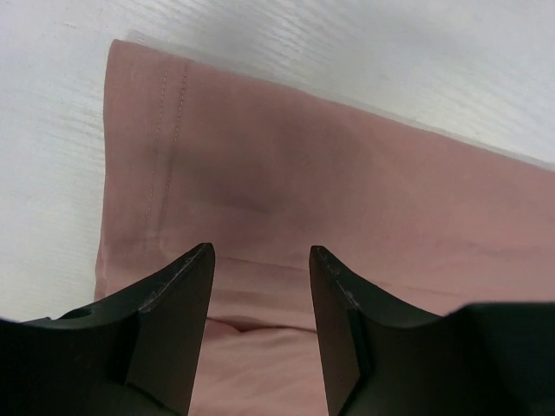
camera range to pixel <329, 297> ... 10.2 centimetres
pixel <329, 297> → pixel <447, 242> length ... 11.5 centimetres
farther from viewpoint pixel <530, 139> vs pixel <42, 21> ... Pixel <530, 139>
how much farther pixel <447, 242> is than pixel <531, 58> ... 4.0 centimetres
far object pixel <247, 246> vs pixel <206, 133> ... Pixel <247, 246>
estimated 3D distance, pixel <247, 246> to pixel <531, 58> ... 15.2 centimetres
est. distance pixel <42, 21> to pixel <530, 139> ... 21.4 centimetres
